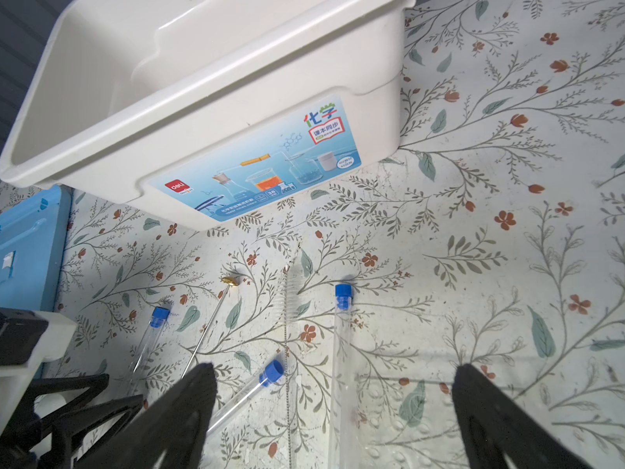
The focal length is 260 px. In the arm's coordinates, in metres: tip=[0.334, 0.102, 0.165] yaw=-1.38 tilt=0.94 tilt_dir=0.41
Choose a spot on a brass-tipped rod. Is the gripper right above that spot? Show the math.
Brass-tipped rod: at (211, 321)
Spot straight below the gripper: (384, 368)
Error right in the picture: about -0.186 m
Error up in the picture: about 0.044 m
Picture right, in the arm's axes = (cos(yaw), sin(yaw)) = (cos(-1.38), sin(-1.38)) = (0.190, -0.982)
Picture up, in the arm's axes = (-sin(yaw), cos(yaw)) = (0.982, 0.190)
Move = error right * picture right + error up * picture up = -0.186 * (0.190, -0.982) + 0.044 * (0.982, 0.190) = (0.008, 0.191) m
Goal = tip + move = (0.334, 0.102) + (0.008, 0.191) = (0.342, 0.293) m
Length of the move = sqrt(0.008^2 + 0.191^2) = 0.191 m
Lined up (within 0.02 m)? 0.191 >= 0.02, so no
